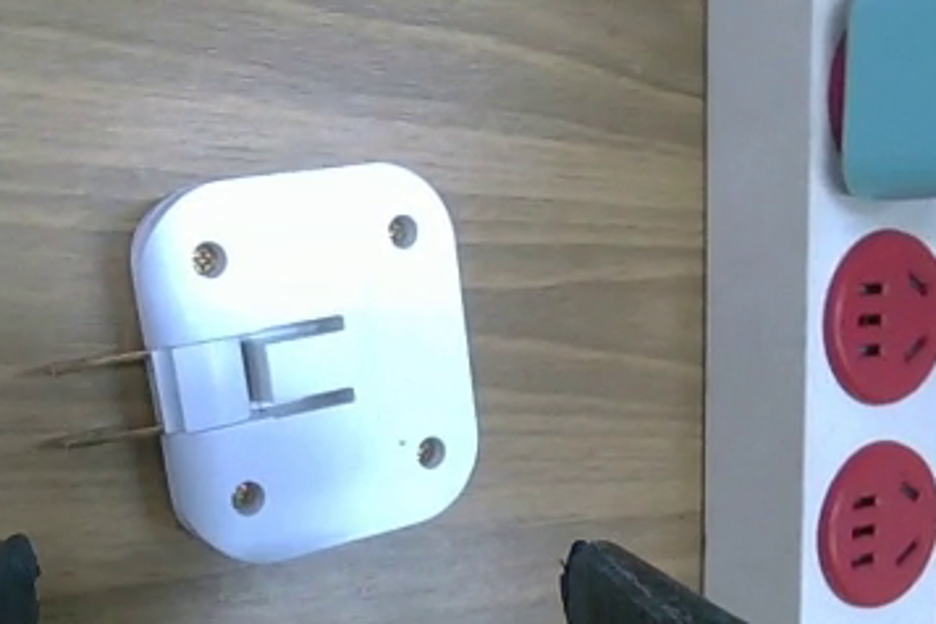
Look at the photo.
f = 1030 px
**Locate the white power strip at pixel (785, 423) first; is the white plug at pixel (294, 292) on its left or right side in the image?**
left

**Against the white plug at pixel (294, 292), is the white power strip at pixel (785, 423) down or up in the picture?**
down

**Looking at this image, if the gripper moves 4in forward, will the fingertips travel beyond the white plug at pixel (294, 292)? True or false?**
true

